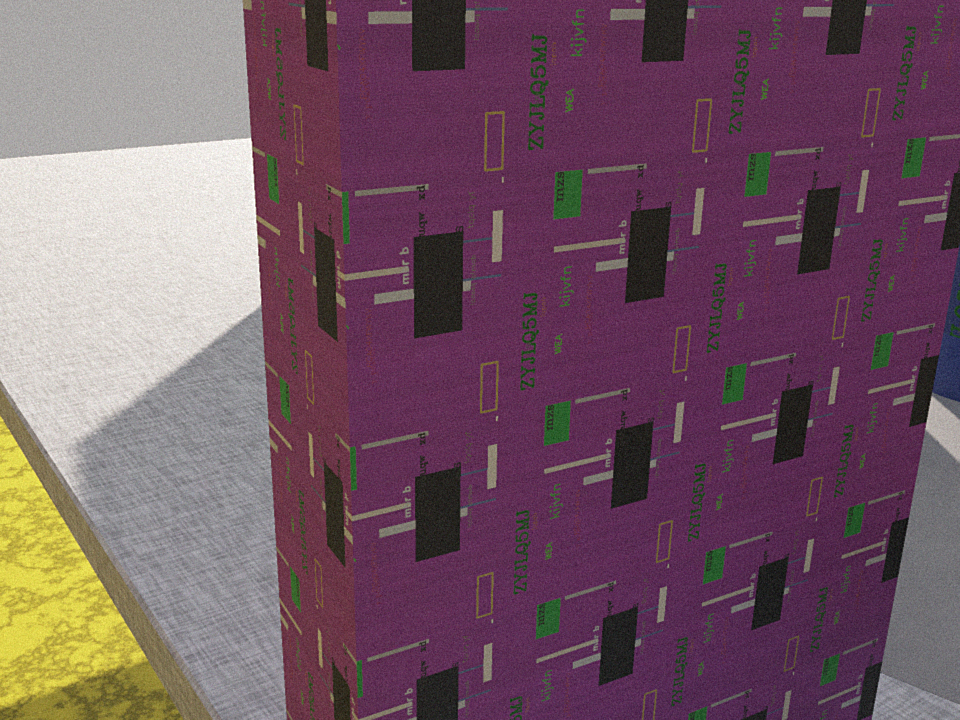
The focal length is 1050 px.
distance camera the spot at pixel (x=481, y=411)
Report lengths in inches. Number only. 9.8
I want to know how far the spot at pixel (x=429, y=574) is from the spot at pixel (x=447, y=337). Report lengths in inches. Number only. 2.4
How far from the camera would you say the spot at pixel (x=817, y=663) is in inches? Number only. 13.8
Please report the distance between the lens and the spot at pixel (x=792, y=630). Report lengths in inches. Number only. 13.3
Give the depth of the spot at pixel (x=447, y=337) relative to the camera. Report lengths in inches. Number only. 9.3
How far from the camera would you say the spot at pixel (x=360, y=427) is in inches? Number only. 9.2
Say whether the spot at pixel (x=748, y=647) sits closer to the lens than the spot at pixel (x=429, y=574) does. no
